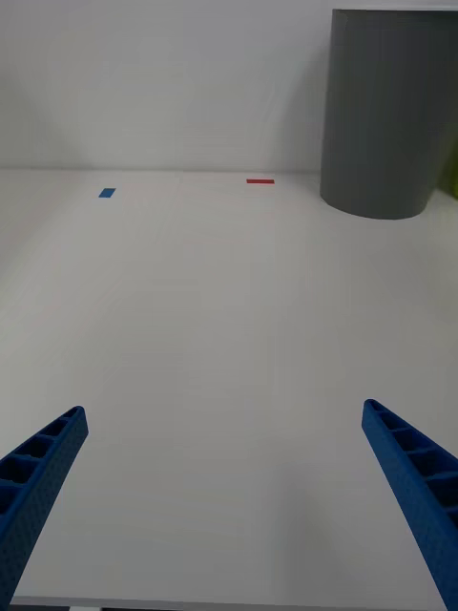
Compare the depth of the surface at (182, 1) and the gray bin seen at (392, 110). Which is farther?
The surface at (182, 1).
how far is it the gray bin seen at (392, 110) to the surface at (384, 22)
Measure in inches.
3.3 inches.
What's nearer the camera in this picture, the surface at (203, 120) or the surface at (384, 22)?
The surface at (384, 22).
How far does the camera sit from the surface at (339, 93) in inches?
17.8 inches.
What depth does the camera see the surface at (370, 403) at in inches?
5.7 inches.
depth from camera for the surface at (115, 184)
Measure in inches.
23.8 inches.
